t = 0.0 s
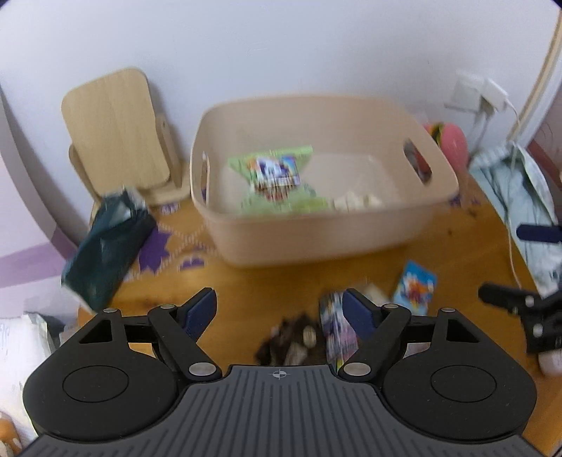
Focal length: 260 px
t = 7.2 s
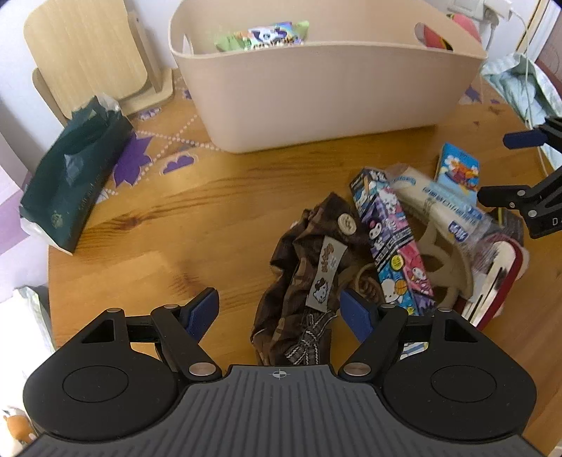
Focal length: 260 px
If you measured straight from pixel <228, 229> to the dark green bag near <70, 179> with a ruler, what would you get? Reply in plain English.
Roughly 0.181 m in a straight line.

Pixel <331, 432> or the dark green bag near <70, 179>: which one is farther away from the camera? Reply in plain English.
The dark green bag near <70, 179> is further away.

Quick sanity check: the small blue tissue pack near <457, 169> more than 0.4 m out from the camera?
no

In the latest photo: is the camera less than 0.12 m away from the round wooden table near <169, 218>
no

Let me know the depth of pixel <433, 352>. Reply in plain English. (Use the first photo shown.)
Roughly 0.063 m from the viewpoint.

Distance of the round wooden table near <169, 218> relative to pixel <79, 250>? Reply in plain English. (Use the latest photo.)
I'd say 0.124 m.

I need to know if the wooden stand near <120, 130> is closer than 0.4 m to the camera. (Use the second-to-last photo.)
yes

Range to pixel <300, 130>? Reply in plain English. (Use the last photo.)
Roughly 0.224 m from the viewpoint.

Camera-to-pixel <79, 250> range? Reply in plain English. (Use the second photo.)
Looks like 0.227 m.

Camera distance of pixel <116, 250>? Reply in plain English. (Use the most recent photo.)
It's about 0.232 m away.

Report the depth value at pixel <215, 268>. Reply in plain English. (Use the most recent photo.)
0.219 m, roughly.

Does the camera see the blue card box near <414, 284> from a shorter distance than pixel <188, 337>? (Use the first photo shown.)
no

